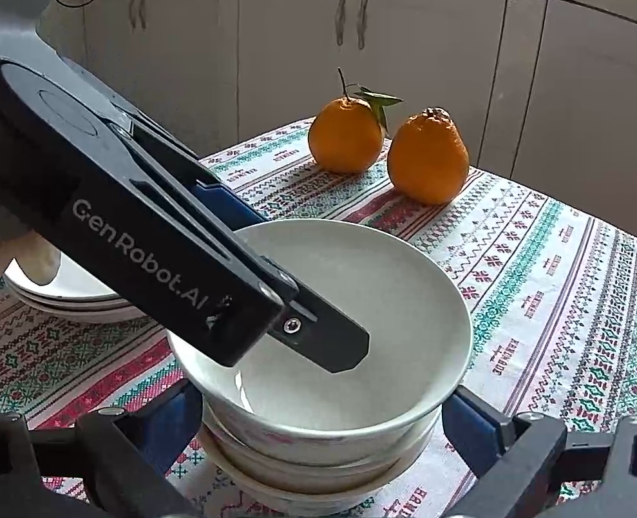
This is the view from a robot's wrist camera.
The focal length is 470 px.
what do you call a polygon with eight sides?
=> an octagon
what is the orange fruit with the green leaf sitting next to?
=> it's next to another orange fruit with a bumpy top.
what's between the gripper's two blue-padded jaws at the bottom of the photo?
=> a stack of white bowls
Measure the top bowl at [399, 324] to the spot at pixel [73, 47], straight line. Measure in cm.
=> about 201 centimetres
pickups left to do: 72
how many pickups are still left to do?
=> there are 72 pickups left to do.
Depth reading at the spot at pixel [317, 445] (cm)?
=> about 13 centimetres
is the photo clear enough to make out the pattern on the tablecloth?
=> yes, it's a bit soft but the tablecloth pattern is easy to see.
